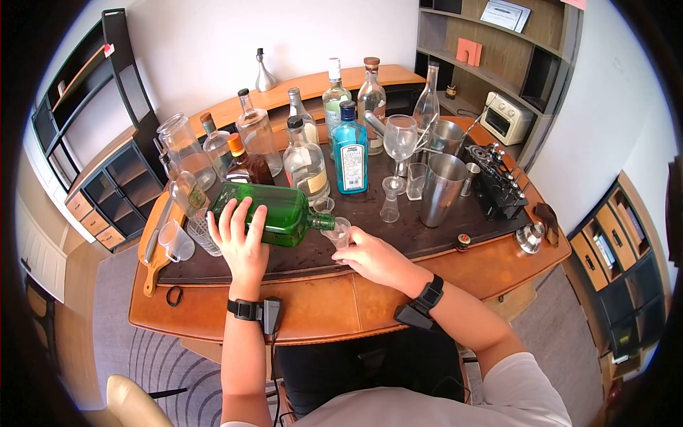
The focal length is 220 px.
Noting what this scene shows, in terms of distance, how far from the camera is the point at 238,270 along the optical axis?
327 mm

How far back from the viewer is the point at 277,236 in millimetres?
336

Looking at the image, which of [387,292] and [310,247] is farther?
[310,247]

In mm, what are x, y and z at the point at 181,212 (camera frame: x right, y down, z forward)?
(-504, 2, 512)

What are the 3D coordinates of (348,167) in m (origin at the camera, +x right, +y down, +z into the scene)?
(-0.004, -0.102, 0.493)

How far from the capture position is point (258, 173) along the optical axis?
1.648ft

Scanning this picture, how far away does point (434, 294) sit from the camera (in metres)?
0.328

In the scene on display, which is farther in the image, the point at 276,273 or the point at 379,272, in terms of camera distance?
the point at 276,273

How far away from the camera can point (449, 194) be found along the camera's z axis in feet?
1.327

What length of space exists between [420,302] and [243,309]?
0.305 m

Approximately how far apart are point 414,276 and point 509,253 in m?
0.296

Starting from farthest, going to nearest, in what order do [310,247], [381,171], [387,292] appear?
[381,171], [310,247], [387,292]

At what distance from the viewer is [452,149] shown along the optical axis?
0.472 metres

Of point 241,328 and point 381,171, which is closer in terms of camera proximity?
point 241,328

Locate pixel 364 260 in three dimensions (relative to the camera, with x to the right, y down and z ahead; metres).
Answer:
(0.024, 0.081, 0.361)

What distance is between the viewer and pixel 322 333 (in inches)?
14.01

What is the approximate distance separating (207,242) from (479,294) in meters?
0.608

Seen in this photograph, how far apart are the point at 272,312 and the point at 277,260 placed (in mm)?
144

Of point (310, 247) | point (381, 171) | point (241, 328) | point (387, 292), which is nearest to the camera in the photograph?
point (241, 328)

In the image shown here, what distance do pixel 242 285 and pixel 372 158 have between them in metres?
0.497

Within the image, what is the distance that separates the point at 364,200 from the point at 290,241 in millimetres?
264

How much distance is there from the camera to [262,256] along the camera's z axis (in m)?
0.346

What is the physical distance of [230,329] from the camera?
0.304 metres
